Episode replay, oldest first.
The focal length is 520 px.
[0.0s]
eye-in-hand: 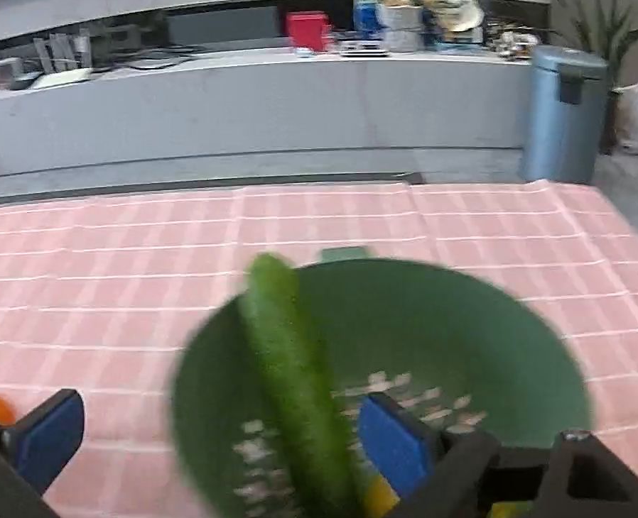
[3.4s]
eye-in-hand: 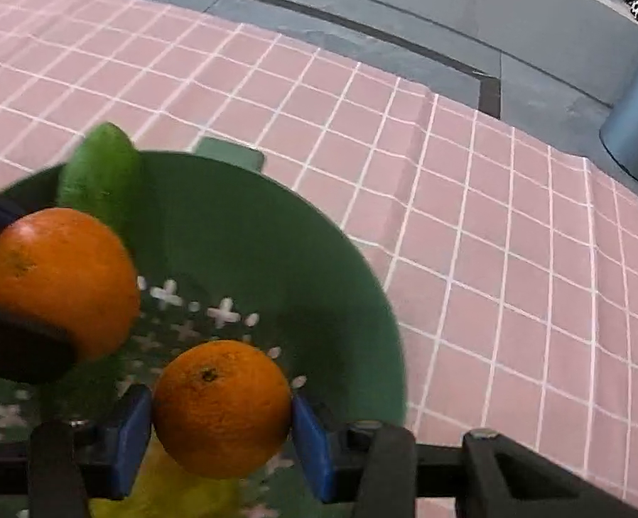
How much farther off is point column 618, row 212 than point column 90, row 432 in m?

0.33 m

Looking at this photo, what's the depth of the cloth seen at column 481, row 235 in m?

0.36 m

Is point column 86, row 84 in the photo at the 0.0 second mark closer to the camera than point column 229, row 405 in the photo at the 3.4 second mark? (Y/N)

N

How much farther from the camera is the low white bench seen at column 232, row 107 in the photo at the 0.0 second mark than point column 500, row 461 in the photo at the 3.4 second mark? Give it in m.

1.55 m

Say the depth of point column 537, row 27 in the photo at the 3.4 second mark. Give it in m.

1.36 m

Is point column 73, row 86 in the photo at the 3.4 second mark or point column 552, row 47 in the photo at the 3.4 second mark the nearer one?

Point column 73, row 86 in the photo at the 3.4 second mark

